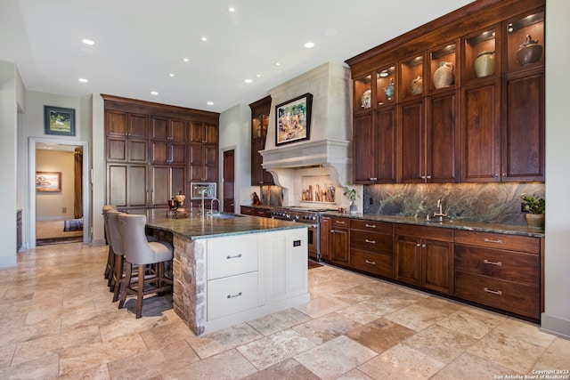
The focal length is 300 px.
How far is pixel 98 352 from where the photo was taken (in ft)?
7.55

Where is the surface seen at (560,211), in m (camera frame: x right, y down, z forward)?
(2.33, 0.18, 2.55)

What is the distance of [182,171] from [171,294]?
4467mm

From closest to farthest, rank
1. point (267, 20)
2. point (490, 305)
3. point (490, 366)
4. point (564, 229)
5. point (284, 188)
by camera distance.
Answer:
point (490, 366), point (564, 229), point (490, 305), point (267, 20), point (284, 188)

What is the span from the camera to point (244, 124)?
7.32 meters

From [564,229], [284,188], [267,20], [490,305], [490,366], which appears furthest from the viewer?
[284,188]

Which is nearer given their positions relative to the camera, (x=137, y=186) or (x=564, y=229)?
(x=564, y=229)

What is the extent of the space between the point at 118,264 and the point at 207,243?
153 cm

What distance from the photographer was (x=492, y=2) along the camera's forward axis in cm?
316

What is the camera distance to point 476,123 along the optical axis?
3.36 meters

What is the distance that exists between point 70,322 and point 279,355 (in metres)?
2.04

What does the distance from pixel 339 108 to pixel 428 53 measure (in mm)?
1502

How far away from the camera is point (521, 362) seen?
7.07ft

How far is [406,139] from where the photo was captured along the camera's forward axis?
404 cm

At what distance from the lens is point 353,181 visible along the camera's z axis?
4801 mm

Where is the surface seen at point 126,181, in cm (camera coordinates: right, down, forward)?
(-361, -20, 685)

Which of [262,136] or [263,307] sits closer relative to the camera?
[263,307]

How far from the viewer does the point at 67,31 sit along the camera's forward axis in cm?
380

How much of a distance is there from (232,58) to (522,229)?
170 inches

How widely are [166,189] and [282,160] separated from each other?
10.7 ft

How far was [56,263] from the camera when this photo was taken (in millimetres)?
4957

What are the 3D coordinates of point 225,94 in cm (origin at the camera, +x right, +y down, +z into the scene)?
(-128, -206, 651)

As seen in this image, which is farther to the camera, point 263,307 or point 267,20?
point 267,20
